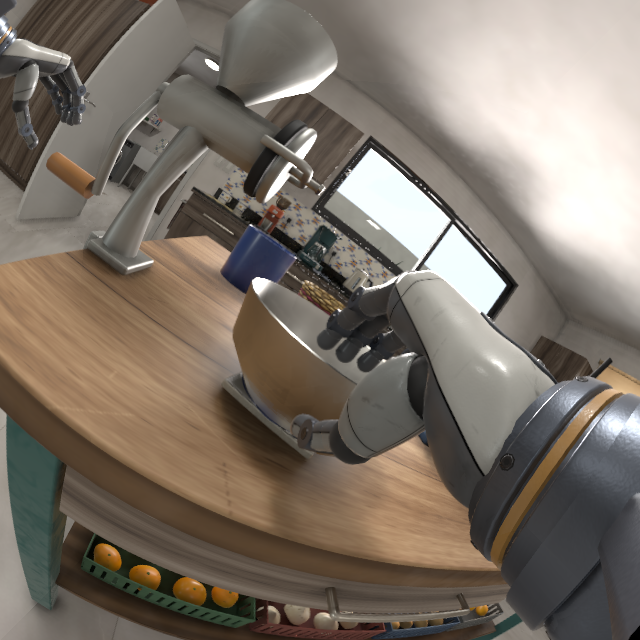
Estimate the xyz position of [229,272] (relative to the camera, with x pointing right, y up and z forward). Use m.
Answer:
(-0.174, 0.091, 0.564)

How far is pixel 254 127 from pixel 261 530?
1.129 feet

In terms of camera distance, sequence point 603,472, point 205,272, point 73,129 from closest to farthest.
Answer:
point 603,472, point 205,272, point 73,129

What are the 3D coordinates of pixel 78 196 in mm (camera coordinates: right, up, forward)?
(-2245, 1148, 2056)

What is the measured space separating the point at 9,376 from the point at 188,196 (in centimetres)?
270.4

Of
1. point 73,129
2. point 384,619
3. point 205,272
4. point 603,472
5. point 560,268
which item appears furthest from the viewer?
point 560,268

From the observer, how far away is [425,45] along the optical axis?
1.270m

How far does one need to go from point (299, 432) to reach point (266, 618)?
2.157ft

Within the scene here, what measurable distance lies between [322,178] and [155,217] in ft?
11.858

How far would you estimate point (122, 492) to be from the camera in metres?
0.129

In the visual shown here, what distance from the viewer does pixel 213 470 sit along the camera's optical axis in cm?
16.3

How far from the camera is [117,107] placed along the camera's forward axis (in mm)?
1716

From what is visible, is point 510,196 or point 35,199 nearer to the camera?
point 35,199

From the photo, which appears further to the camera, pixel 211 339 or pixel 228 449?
pixel 211 339

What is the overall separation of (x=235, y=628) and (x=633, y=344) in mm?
4034

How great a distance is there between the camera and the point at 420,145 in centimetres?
245.3

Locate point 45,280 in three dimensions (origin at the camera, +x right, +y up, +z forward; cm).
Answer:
(-22.4, 3.2, 17.7)

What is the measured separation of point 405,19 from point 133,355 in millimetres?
2136

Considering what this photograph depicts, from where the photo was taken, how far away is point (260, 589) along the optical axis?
0.217m

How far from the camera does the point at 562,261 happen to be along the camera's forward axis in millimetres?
2326

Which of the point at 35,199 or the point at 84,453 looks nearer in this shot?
the point at 84,453

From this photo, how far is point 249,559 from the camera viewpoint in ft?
0.646

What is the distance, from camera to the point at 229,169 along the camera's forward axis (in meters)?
2.337
